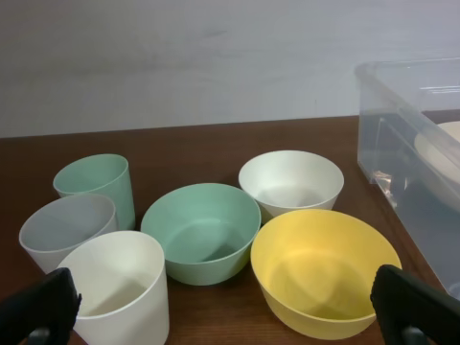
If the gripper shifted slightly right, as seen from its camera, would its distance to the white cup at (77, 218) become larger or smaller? larger
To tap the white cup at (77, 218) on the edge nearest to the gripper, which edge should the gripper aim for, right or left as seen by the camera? right
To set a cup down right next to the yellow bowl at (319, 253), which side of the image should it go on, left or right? right
